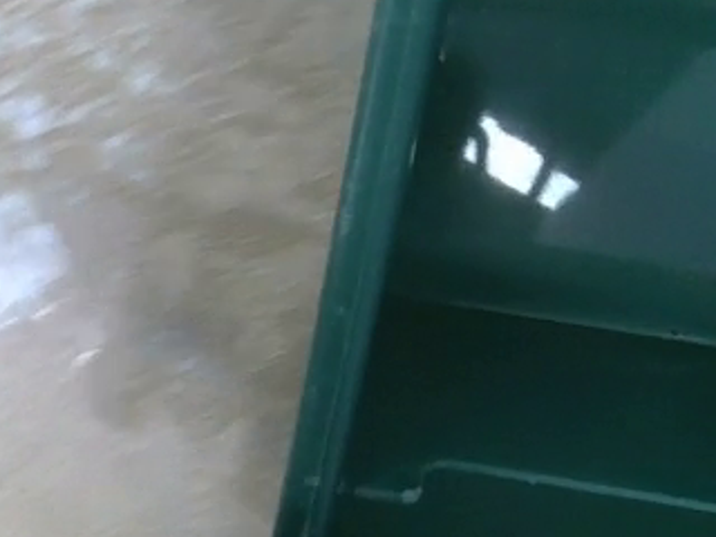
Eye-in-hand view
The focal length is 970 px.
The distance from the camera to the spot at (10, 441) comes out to 182 millimeters.
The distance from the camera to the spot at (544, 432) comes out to 151 millimeters.
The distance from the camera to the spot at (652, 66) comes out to 170 millimeters.
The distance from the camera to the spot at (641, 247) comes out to 178 millimeters.
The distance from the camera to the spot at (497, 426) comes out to 150 millimeters.
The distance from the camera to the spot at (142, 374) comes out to 180 millimeters.
